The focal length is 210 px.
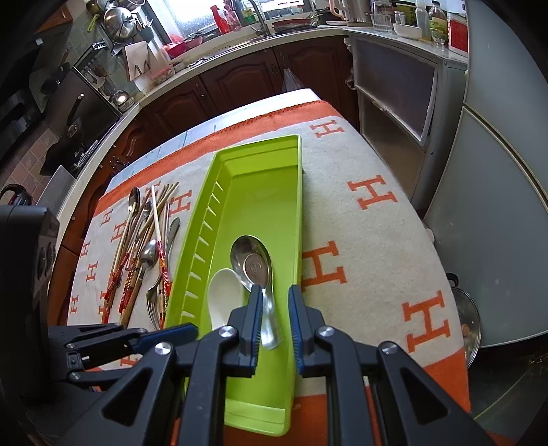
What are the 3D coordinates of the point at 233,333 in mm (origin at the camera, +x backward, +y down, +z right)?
(-79, 40, -17)

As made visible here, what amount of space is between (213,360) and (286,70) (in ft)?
3.549

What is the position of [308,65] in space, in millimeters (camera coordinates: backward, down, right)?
(-750, -818, 162)

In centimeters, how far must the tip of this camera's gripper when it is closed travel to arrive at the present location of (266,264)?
6.9

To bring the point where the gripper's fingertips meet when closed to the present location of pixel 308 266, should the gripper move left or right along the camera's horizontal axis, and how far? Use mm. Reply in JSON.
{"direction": "right", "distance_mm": 32}

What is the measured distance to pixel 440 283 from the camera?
0.148 meters

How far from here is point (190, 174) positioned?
1.120 ft

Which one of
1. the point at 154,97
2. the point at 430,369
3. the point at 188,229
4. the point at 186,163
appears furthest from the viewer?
the point at 154,97

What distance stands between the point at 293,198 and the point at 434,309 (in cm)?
19.5

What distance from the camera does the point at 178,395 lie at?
5.8 cm

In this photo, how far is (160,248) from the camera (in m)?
0.253

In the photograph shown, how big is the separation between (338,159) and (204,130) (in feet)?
1.135

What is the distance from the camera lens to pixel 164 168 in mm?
395

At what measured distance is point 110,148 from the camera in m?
0.576

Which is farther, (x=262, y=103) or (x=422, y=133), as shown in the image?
(x=422, y=133)

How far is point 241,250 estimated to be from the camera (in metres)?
0.205

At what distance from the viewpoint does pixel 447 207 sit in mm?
527

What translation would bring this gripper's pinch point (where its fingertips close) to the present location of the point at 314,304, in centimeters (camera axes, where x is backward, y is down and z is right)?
(-5.0, 2.4, 3.5)

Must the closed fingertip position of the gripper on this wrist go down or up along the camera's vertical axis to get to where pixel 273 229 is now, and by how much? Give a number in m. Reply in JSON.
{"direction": "up", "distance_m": 0.045}

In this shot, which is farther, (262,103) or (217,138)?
(262,103)

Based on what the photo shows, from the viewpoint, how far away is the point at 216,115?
0.920 m

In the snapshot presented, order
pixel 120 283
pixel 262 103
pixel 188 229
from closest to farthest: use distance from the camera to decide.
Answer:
pixel 188 229 → pixel 120 283 → pixel 262 103

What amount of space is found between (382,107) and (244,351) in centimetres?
89.9

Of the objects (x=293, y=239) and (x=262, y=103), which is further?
(x=262, y=103)

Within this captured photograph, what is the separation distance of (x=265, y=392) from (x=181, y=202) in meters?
0.288

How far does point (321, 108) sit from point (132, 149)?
830mm

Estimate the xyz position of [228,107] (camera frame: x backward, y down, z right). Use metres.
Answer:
(-0.899, -0.651, -0.233)
